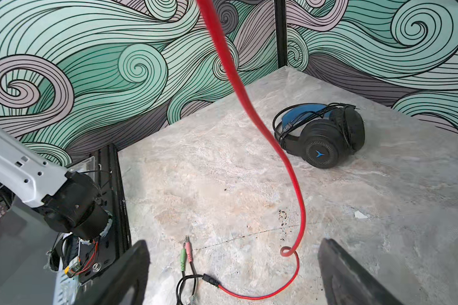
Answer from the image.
### For a person standing where the camera is and facing the same way, which hand, right or left, is farther from the black headphones? Format: JSON
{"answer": "left"}

### Turn the image upside down: which of the black headphones or the pink plug would now appear lower? Format: JSON
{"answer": "the black headphones"}

### In the picture, if the pink plug slid a little to the right, would the sideways gap between the pink plug and the black headphones widen? Format: JSON
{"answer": "no"}

### Cropping slivers off the image's upper edge, which object is lost sooner, the pink plug or the black headphones? Format: JSON
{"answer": "the black headphones"}

